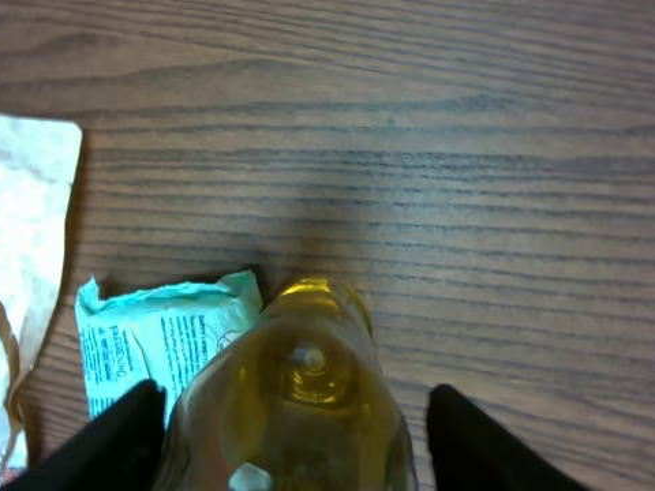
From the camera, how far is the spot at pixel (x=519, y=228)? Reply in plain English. The spot at pixel (x=519, y=228) sits 0.192 m from the camera.
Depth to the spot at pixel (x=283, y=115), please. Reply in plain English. The distance from the camera to the spot at pixel (x=283, y=115) is 0.194 m.
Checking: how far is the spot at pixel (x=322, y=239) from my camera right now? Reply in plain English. The distance from the camera to the spot at pixel (x=322, y=239) is 0.194 m.
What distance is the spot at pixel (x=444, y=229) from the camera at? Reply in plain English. From where the picture was taken, the spot at pixel (x=444, y=229) is about 0.193 m away.
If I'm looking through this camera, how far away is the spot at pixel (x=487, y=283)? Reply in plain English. Relative to the camera, the spot at pixel (x=487, y=283) sits at a depth of 0.193 m.
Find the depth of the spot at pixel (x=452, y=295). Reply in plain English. The spot at pixel (x=452, y=295) is at a depth of 0.193 m.
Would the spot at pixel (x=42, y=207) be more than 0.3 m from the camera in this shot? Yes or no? no
